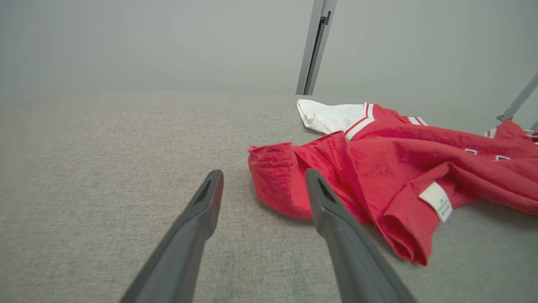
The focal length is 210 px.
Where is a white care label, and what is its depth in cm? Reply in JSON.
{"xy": [434, 196], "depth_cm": 18.6}
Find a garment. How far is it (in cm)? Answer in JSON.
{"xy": [402, 155], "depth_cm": 20.1}
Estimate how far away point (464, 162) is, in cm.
19.1
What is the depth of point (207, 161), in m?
0.224
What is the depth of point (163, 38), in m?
0.531
